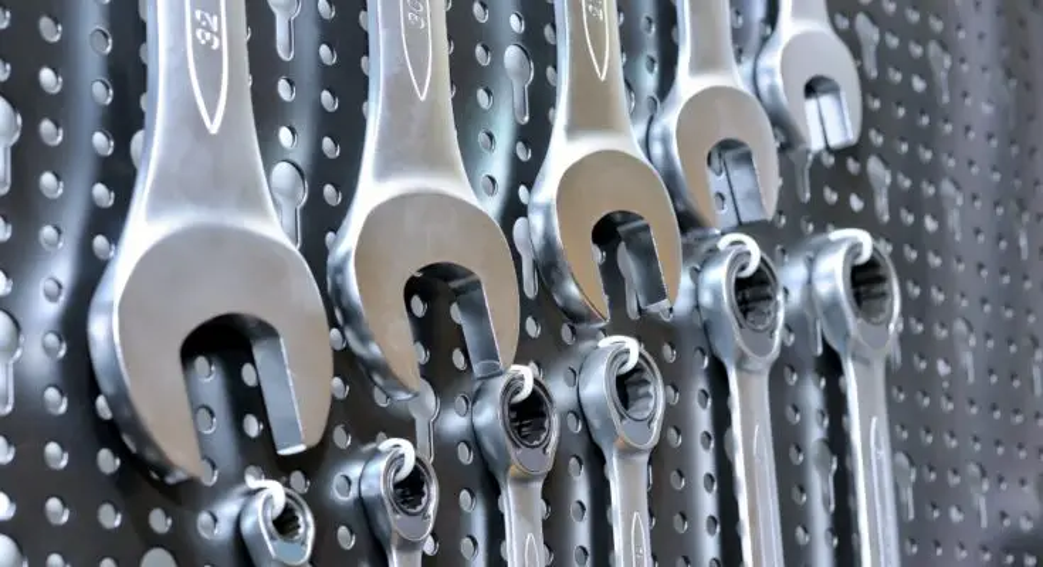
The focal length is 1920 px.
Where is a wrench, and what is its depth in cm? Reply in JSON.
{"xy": [518, 455], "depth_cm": 61.4}
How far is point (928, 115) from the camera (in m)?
0.81
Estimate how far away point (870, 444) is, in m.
0.72
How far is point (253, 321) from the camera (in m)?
0.56
